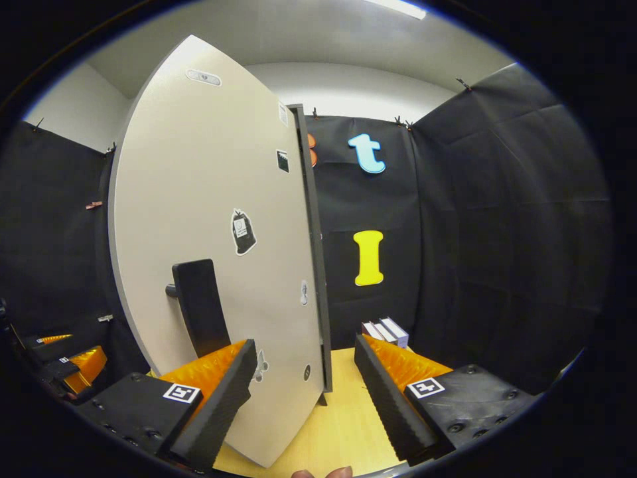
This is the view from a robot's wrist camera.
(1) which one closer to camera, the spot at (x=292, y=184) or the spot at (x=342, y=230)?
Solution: The spot at (x=292, y=184).
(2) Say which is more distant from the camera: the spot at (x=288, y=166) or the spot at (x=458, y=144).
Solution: The spot at (x=458, y=144).
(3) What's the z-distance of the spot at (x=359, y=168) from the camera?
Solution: 96.0cm.
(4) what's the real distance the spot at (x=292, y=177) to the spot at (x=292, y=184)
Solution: 1.5cm.
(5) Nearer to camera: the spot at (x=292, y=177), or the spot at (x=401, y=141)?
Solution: The spot at (x=292, y=177).
